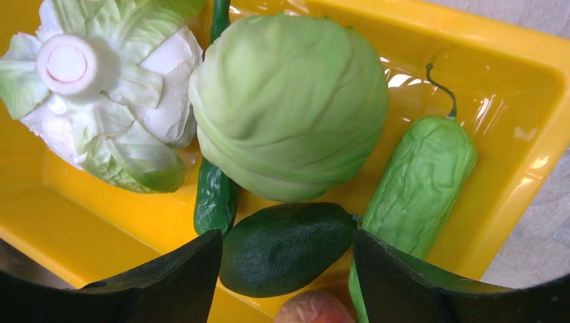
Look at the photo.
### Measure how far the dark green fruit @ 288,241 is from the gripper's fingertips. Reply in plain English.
The dark green fruit @ 288,241 is 0.022 m away.

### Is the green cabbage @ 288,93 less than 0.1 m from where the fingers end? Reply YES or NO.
YES

